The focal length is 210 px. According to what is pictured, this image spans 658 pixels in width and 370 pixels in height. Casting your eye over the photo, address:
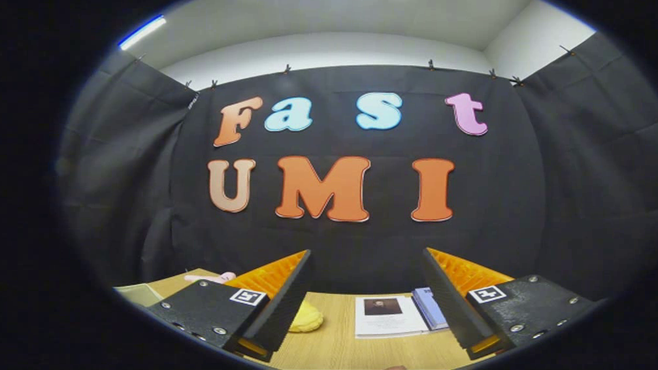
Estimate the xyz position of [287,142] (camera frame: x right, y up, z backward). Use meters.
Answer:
(-0.151, 0.173, -0.747)

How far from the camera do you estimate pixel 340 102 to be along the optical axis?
733 mm

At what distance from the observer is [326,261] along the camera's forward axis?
671 millimetres

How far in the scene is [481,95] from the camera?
0.643m

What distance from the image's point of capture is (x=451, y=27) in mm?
1090

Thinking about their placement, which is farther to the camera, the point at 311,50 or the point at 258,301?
the point at 311,50

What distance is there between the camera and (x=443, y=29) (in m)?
1.135

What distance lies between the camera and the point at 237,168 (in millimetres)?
769

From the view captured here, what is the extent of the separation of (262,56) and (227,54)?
41.6cm

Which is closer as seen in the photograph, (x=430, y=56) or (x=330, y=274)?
(x=330, y=274)

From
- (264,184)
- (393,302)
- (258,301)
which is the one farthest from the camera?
(264,184)

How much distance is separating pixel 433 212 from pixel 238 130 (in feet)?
2.695

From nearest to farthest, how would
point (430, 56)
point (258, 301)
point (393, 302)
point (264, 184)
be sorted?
1. point (258, 301)
2. point (393, 302)
3. point (264, 184)
4. point (430, 56)

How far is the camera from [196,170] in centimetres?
80.3

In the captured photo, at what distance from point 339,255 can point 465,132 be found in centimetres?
67.0

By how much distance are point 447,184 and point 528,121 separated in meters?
0.529

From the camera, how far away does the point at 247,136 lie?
78.4cm

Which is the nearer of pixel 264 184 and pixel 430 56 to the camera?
pixel 264 184

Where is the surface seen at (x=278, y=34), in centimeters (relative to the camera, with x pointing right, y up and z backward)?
(-54.1, 149.5, -139.9)

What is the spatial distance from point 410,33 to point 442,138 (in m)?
1.480

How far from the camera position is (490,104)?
24.83 inches

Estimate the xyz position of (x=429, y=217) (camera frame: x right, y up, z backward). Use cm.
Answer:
(32.1, -12.3, -63.0)

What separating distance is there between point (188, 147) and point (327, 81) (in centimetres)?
69.9
